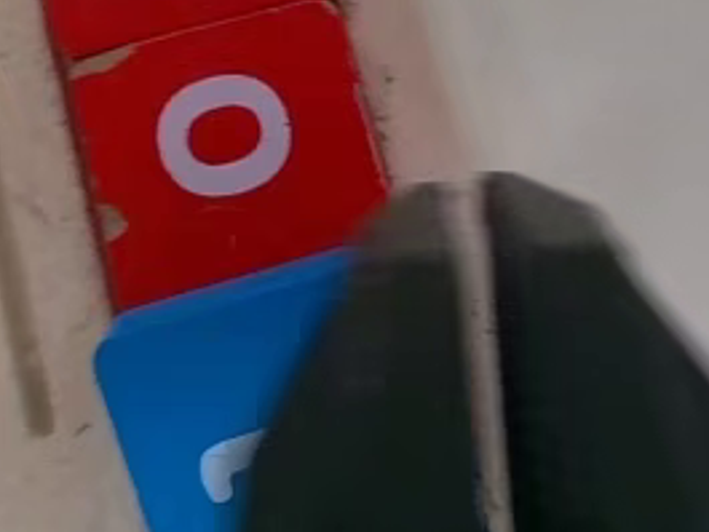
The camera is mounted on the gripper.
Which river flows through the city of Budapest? The Danube
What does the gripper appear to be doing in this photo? It seems to be reaching for or handling flat coloured pieces marked with white characters.
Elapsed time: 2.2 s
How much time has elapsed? 2.2 s
Range to the end blue block at (188, 434)? about 104 mm
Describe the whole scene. Red and blue pieces with white markings lie in a row on a pale, scuffed surface. The red one in full view has a white ring-shaped character and worn edges, while the blue one below it is partly hidden. Dark, blurry gripper fingers come in from the bottom right.
Say the depth of point (97, 36). about 110 mm
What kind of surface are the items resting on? They rest on a pale, beige or off-white surface with some marks and scuffs.
